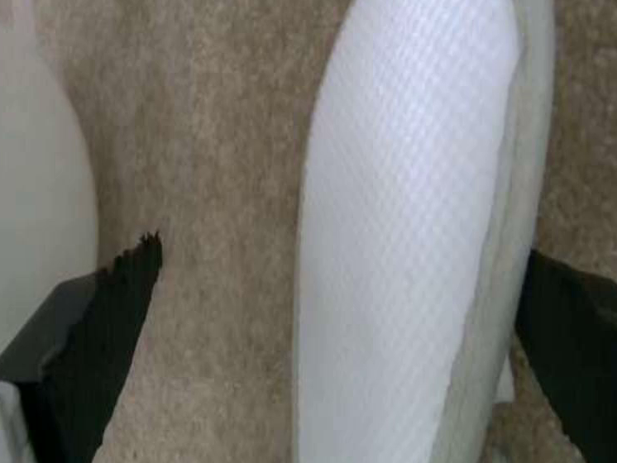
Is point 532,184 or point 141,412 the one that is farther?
point 141,412

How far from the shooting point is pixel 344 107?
157mm

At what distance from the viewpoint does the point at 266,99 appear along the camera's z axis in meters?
0.206

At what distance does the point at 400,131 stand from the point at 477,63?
2.7cm

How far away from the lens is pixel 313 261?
0.562 ft

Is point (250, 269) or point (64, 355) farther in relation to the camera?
point (250, 269)

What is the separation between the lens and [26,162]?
0.717 feet

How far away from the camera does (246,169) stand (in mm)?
216

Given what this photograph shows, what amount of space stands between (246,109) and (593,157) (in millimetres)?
152

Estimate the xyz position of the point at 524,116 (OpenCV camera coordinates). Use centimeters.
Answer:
(5.5, -2.2, 10.6)

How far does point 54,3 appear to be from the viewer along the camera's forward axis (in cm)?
36.3

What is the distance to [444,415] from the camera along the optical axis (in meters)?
0.116

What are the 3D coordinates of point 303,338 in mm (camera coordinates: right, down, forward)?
(-2, 36, 177)

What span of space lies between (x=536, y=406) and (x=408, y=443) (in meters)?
0.047

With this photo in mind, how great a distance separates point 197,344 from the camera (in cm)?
23.9

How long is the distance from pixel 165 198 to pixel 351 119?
0.152 m

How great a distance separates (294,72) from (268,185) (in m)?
0.043

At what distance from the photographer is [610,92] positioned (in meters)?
0.127

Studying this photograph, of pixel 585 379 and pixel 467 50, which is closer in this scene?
pixel 585 379

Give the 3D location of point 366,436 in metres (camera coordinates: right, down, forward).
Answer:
(0.020, 0.053, 0.137)

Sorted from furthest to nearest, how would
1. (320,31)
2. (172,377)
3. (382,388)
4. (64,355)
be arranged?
(172,377) > (320,31) > (382,388) > (64,355)

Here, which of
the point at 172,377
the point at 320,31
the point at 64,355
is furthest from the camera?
the point at 172,377

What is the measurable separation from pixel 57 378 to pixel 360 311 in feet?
0.315
